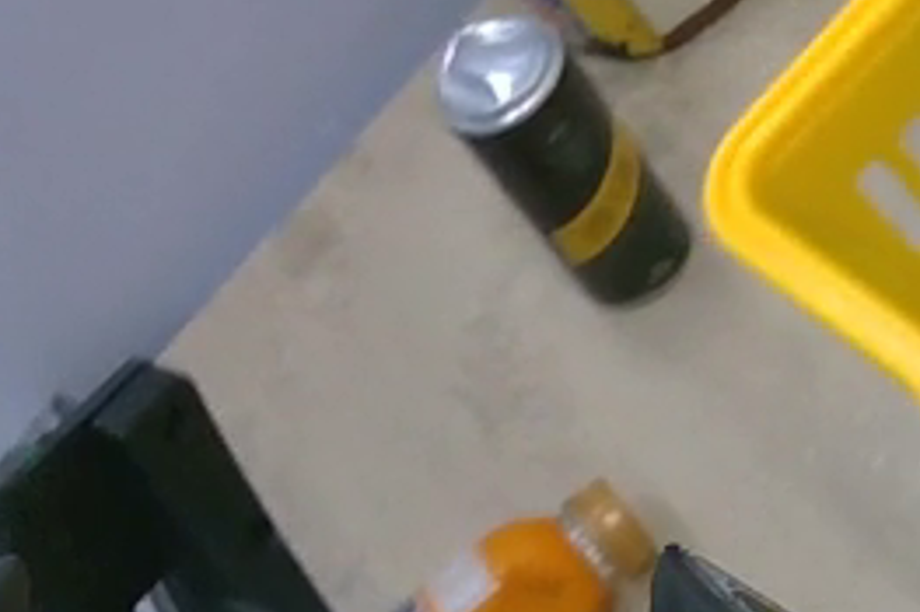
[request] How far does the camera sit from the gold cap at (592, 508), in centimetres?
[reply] roughly 56.0cm
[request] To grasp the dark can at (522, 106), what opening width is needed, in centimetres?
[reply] roughly 5.2cm
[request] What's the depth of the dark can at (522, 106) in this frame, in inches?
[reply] roughly 20.5in
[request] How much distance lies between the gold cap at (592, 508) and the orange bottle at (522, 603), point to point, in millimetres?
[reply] roughly 49mm
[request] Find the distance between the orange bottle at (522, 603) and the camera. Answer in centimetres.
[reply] roughly 54.7cm
